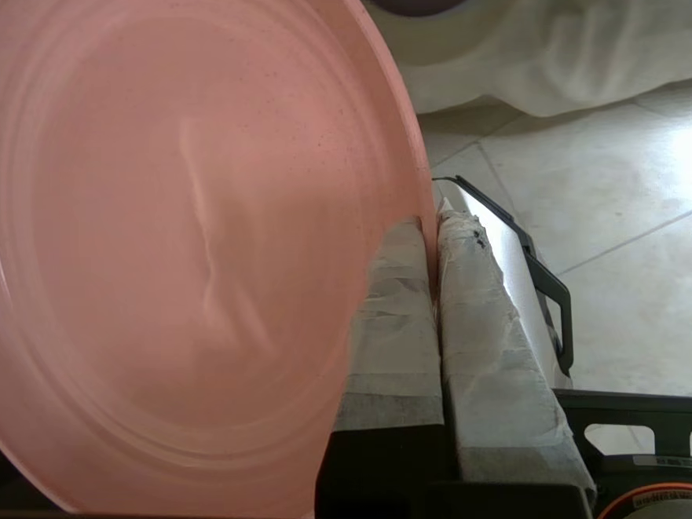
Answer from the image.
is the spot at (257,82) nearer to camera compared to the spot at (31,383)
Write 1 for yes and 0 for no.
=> 1
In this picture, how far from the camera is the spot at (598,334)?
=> 101.0 centimetres
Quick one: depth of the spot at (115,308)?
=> 20.7 centimetres
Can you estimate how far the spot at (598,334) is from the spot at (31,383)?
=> 103.8 centimetres
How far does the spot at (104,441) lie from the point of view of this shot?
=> 20.4 centimetres
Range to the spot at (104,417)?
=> 20.6 centimetres
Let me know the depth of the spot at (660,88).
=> 88.7 centimetres
